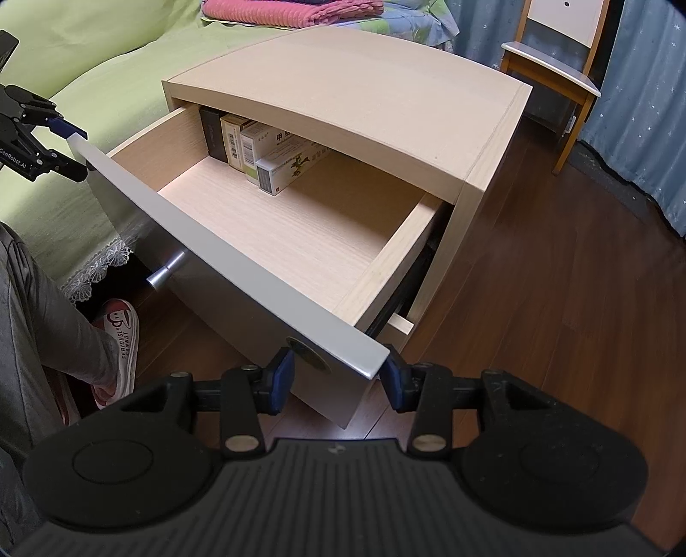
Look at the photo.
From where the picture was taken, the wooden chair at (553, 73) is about 77.7 cm away.
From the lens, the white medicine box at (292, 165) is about 36.1 cm away.
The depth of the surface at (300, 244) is 32.4 cm.
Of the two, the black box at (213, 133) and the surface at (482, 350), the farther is the surface at (482, 350).
